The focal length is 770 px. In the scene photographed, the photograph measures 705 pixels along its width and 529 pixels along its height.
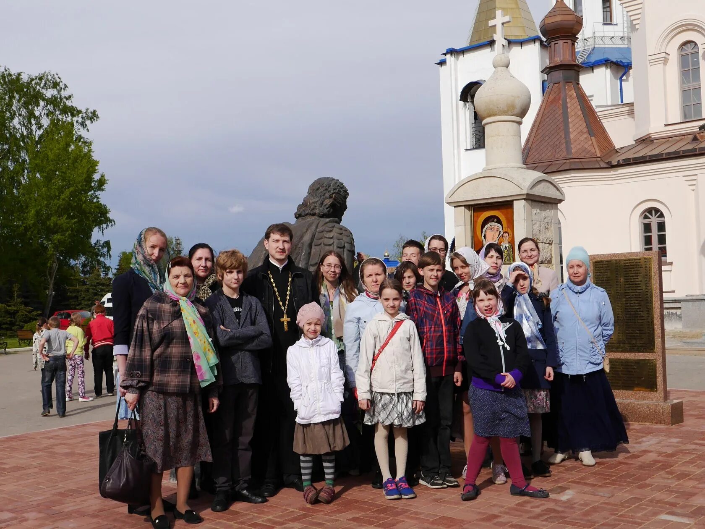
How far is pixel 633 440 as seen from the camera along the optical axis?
757cm

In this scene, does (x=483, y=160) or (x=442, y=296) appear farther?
(x=483, y=160)

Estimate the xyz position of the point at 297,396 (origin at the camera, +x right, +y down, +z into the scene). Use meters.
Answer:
(-0.40, 0.95, 5.55)

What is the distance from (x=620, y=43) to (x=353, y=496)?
48.6 metres

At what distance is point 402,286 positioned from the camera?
5.98 metres

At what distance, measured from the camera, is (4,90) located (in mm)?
41094

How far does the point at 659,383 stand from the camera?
28.3 ft

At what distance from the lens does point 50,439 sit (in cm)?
910

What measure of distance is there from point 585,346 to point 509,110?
4.31 m

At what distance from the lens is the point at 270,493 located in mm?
5805

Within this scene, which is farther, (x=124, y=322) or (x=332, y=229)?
(x=332, y=229)

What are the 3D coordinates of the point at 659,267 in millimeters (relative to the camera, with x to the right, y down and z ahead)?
(3480, 36, 8688)

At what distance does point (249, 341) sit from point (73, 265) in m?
44.8

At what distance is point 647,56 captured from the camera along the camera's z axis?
92.0 feet

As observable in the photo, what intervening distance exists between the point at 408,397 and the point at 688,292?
2159 cm

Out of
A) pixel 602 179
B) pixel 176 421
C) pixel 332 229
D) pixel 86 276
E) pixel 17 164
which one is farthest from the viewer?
pixel 86 276

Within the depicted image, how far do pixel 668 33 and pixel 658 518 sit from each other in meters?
26.5

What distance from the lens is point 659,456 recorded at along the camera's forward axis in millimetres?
6777

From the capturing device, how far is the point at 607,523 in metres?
4.86

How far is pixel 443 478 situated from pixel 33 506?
3135 millimetres

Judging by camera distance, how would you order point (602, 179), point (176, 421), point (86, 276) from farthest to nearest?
point (86, 276) → point (602, 179) → point (176, 421)

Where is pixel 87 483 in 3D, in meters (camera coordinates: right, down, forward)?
(-2.27, 1.88, 6.56)
